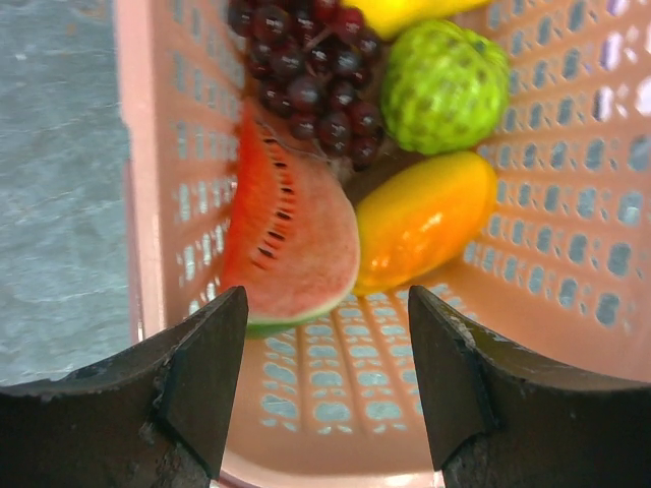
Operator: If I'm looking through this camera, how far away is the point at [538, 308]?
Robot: Roughly 20.4 centimeters.
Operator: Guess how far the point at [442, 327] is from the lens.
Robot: Roughly 10.2 centimeters.
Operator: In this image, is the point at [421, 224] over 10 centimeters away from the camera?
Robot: Yes.
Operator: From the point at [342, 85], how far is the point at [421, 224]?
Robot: Roughly 8.7 centimeters.
